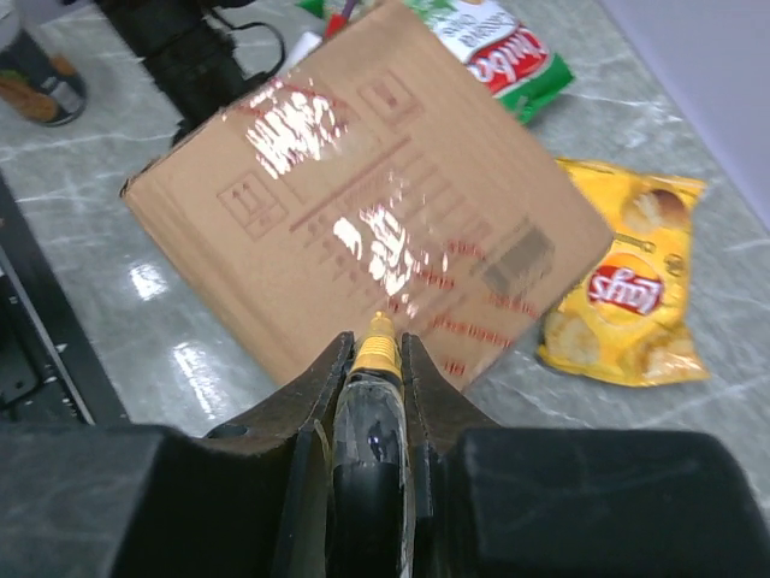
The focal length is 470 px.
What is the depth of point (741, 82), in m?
0.506
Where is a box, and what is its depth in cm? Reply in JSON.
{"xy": [367, 186], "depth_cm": 22.0}
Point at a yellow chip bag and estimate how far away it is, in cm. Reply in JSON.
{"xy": [619, 331], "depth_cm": 49.2}
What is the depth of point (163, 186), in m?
0.207
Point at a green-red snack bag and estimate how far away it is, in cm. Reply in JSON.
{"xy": [525, 75], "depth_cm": 46.7}
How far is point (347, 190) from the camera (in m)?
0.218
